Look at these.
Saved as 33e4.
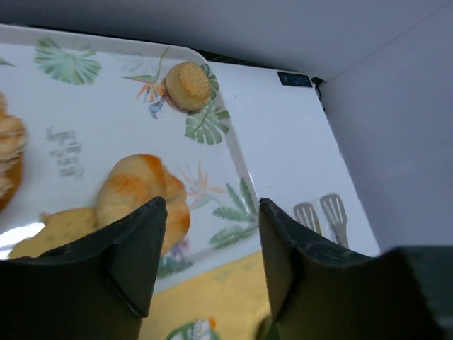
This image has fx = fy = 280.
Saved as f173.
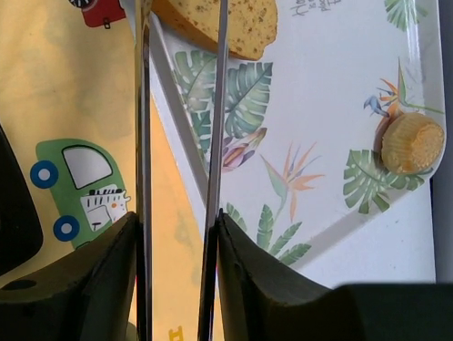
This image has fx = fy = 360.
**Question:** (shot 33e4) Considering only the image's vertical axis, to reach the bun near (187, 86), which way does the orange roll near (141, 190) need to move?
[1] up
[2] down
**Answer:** [1] up

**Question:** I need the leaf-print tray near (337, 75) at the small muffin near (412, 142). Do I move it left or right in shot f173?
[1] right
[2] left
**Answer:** [1] right

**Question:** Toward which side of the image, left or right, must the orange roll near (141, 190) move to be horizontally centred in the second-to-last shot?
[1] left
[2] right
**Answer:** [2] right

